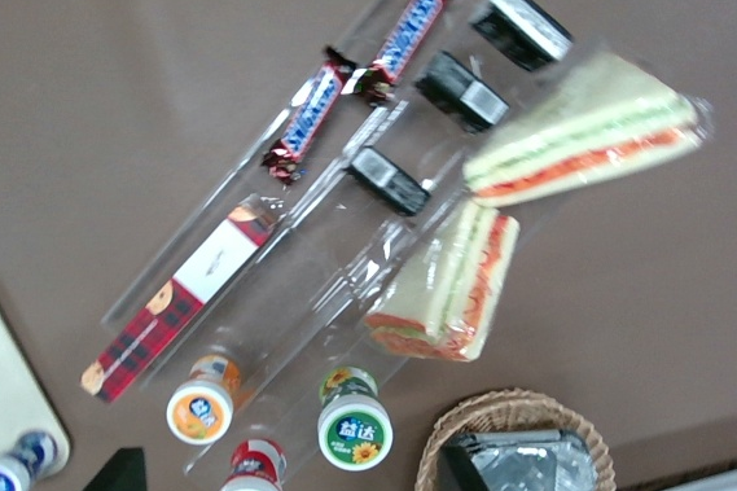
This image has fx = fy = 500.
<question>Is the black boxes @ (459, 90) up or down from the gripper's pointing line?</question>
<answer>For pointing at the black boxes @ (459, 90), the required vertical shift in the end effector's frame is up.</answer>
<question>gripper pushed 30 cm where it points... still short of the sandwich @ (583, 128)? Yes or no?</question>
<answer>No.</answer>
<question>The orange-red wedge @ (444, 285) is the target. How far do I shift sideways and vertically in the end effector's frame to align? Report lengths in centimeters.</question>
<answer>The sideways and vertical offset from the gripper's axis to the orange-red wedge @ (444, 285) is 9.0 cm to the right and 2.4 cm up.</answer>
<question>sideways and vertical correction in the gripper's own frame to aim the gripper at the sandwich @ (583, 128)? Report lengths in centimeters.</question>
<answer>In the gripper's own frame, pointing the fingers straight at the sandwich @ (583, 128) calls for a shift of 18.1 cm to the right and 13.1 cm up.</answer>
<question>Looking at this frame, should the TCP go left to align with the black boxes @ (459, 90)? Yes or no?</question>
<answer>No.</answer>
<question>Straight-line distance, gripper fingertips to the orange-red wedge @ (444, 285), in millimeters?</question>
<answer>Distance from the claw tips to the orange-red wedge @ (444, 285) is estimated at 217 mm.</answer>
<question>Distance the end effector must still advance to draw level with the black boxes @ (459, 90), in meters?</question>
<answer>Along the gripper's pointing direction, the black boxes @ (459, 90) lies ahead of the fingertips by 0.276 m.</answer>
